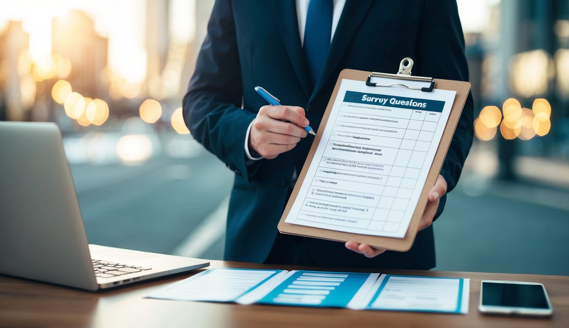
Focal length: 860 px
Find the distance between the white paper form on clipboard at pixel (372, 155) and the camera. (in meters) Depth: 1.40m.
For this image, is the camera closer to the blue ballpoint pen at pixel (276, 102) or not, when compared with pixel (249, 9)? yes
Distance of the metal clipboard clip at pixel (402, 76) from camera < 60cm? no
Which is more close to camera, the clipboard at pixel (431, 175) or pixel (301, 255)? The clipboard at pixel (431, 175) is the nearer one.
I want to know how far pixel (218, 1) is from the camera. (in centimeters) 178cm or so.
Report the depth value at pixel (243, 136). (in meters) Roughly 1.57m from the viewpoint.
